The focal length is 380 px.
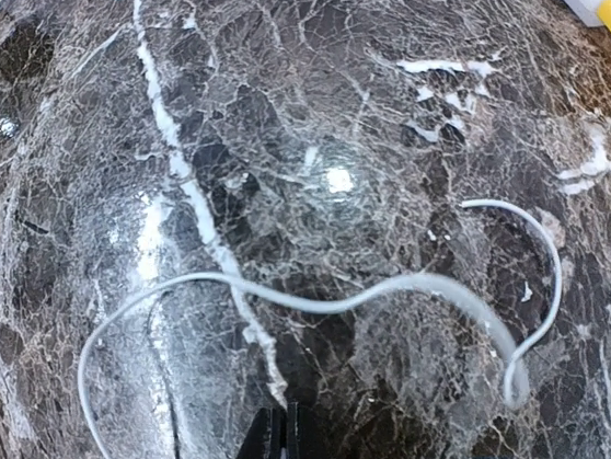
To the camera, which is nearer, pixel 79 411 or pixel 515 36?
pixel 79 411

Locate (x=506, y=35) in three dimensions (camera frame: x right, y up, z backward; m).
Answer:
(0.087, 0.082, -0.131)

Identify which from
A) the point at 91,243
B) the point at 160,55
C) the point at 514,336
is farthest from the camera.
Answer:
the point at 160,55

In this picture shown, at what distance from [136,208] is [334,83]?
0.08 meters

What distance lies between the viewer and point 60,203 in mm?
127

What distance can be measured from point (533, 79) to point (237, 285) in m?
0.14

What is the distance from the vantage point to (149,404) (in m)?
0.10

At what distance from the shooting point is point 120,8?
16.2 centimetres

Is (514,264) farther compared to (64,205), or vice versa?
(64,205)

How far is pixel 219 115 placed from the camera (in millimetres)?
130

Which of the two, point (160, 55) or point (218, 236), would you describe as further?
point (160, 55)

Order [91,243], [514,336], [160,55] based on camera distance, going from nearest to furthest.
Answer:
[514,336], [91,243], [160,55]

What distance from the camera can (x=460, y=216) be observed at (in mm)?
110

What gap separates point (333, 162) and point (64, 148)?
0.375ft

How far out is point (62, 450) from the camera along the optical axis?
3.83 inches

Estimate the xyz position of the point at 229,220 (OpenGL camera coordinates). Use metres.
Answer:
(-0.024, 0.003, -0.117)

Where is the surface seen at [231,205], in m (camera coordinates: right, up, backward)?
(-0.024, 0.008, -0.119)

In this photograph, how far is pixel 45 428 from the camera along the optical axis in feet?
0.33

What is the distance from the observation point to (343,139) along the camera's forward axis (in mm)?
122

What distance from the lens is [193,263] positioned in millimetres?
114

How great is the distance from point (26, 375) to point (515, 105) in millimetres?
209

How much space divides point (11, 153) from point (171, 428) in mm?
147
